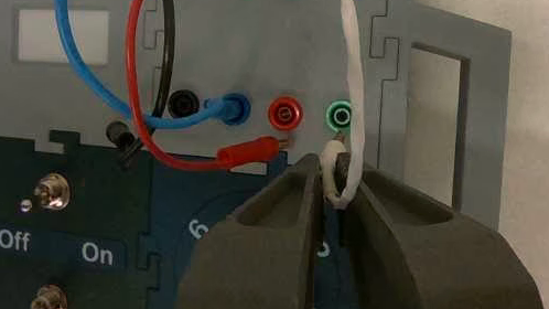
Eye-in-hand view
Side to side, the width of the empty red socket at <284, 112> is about 1.5 cm.
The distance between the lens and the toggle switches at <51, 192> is 21.3 cm.
